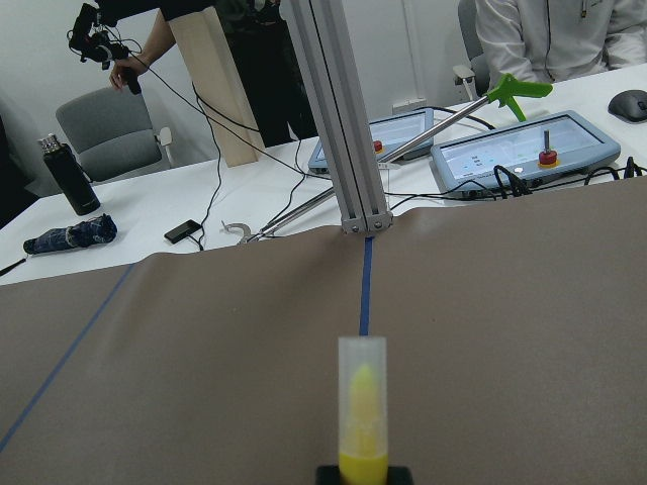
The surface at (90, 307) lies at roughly 27.4 inches from the camera.
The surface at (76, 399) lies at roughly 21.1 inches from the camera.
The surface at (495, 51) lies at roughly 61.2 inches from the camera.
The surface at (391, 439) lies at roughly 15.3 inches from the camera.
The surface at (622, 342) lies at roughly 15.9 inches from the camera.
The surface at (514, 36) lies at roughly 60.0 inches from the camera.
